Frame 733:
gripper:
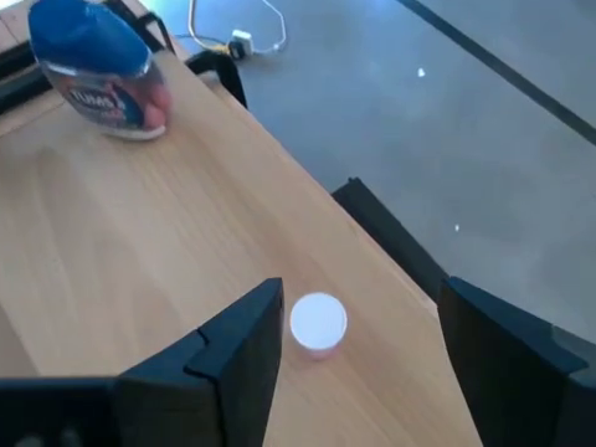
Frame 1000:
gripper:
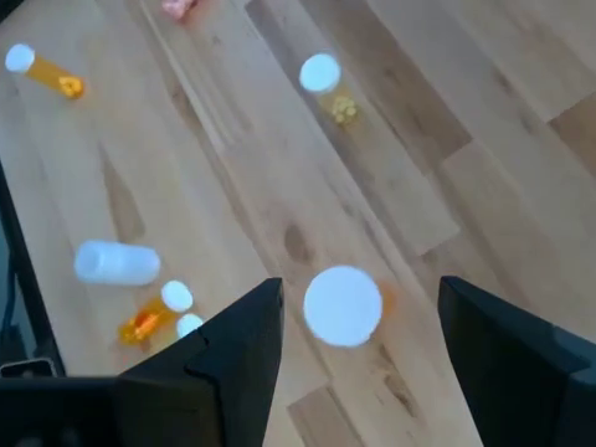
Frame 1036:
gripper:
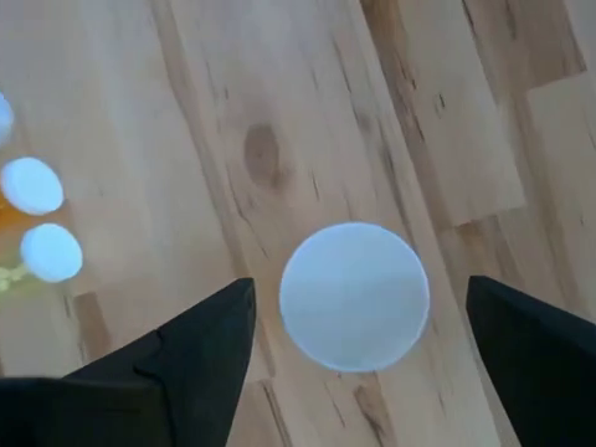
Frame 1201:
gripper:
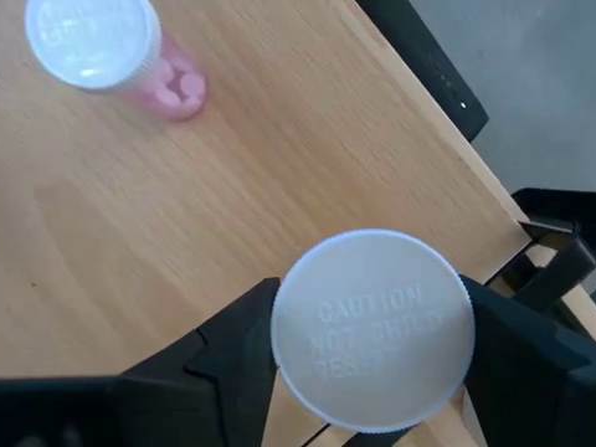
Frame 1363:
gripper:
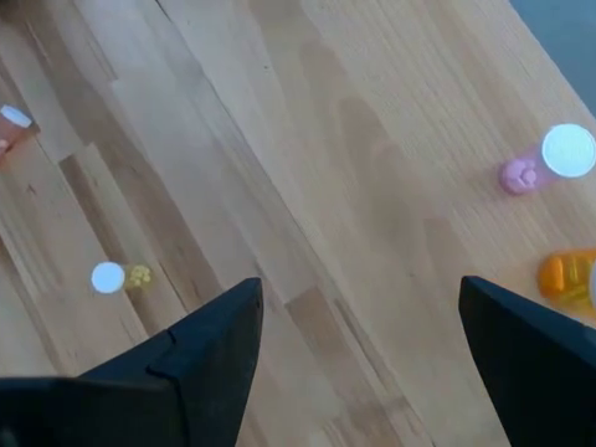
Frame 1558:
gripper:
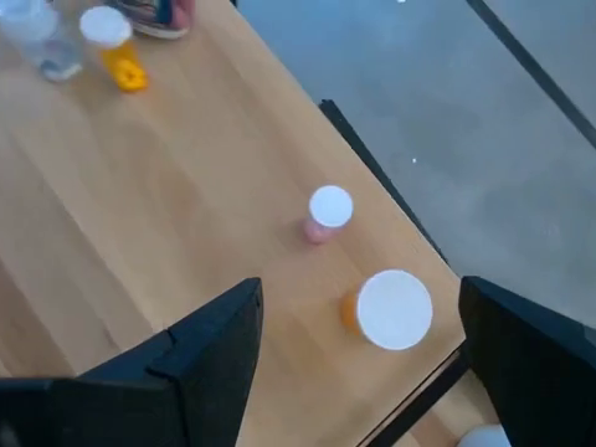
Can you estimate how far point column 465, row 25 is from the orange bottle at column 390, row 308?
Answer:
1.727m
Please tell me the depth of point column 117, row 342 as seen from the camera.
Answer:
0.409m
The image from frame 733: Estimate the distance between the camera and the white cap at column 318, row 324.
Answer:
0.183m
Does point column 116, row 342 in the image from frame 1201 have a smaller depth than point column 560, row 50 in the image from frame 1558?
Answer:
Yes
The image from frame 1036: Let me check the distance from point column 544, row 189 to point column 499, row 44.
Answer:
0.070m
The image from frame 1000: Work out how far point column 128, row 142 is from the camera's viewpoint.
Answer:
0.400m
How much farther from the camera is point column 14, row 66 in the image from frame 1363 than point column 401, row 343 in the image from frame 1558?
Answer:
0.236m
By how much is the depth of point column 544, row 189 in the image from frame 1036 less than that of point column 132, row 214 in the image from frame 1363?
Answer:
0.254m
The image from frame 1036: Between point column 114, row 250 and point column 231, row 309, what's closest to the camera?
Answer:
Point column 231, row 309
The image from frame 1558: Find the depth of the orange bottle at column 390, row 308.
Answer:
0.228m
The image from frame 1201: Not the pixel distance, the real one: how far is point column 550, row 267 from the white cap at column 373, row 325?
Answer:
0.078m
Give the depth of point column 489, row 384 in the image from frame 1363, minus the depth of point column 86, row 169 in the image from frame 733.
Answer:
-0.209m
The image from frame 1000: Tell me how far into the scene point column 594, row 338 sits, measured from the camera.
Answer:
0.231m
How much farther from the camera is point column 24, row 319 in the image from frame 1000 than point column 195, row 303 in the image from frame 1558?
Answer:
0.127m
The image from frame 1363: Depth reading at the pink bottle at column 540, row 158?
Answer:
0.187m
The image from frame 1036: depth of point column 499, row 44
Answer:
0.177m
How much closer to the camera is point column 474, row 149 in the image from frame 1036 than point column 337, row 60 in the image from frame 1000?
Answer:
0.151m
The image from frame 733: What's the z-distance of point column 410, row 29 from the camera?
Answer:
1.739m
